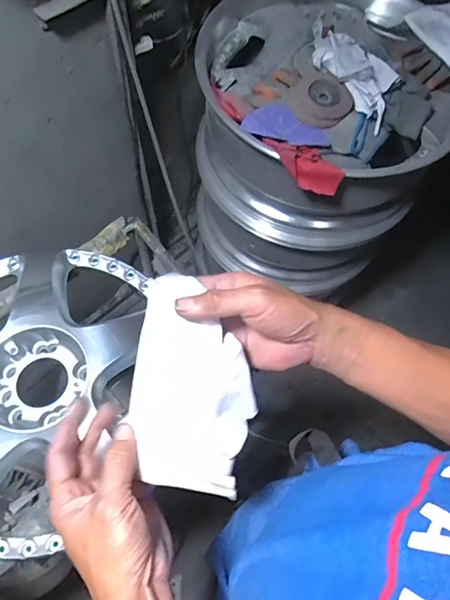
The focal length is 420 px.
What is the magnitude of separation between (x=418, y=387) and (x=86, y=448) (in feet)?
0.953

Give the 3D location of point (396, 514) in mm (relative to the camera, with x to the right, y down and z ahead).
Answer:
(99, 124, 242)

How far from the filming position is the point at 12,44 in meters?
0.646

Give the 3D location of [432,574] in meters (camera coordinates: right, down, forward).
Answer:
(0.100, 0.133, 0.203)

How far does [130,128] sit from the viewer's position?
873 millimetres

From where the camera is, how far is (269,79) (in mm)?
688

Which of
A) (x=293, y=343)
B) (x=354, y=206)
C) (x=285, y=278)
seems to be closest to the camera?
(x=293, y=343)

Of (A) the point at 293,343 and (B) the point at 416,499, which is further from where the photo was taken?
(A) the point at 293,343

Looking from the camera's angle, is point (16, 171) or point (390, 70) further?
point (16, 171)

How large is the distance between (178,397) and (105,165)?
65.2cm

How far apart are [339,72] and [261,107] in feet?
0.445

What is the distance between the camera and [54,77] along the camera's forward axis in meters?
0.708

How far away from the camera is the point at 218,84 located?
28.03 inches

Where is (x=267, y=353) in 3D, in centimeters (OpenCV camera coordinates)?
(3.8, 4.8, 37.9)

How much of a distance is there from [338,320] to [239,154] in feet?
1.535

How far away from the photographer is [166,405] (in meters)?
0.369

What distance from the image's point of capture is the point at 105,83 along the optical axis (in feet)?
2.541

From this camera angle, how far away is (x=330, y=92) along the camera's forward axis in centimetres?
66.1

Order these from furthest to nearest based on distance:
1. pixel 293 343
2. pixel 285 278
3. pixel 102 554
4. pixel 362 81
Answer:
pixel 285 278 → pixel 362 81 → pixel 293 343 → pixel 102 554

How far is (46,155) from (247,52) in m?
0.422

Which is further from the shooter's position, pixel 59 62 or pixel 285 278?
pixel 285 278

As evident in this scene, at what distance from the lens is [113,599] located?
28.7 cm

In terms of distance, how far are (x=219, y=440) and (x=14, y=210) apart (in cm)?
65.1
